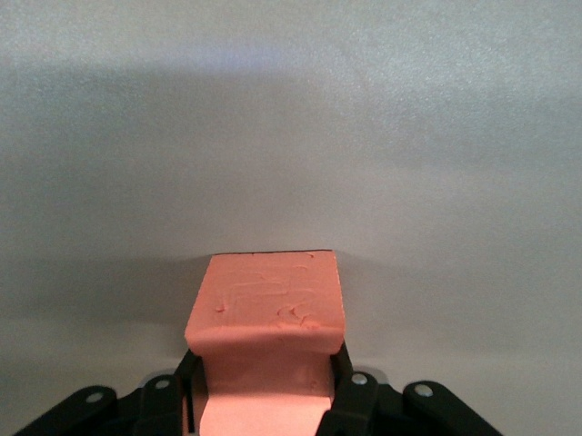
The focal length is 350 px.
Q: At what distance from the camera does the spot at pixel <420, 78> appear (centimeters)? Just the number.
A: 15.5
Q: The spot at pixel <467, 246> farther than the spot at pixel <500, 37> by (centimeters)? Just the number.
A: 3.5
Q: Report the depth value at the spot at pixel <271, 14>. [centimeters] Just the number.
A: 14.5
Q: the camera and the spot at pixel <160, 87> less than 9 centimetres apart?
A: No.
Q: camera to the spot at pixel <277, 171> distance pls
[centimeters] Just the number.
A: 16.8
Q: Can you tell how far the spot at pixel <171, 130> is from the camera (centimeters)? Just the number.
A: 16.0
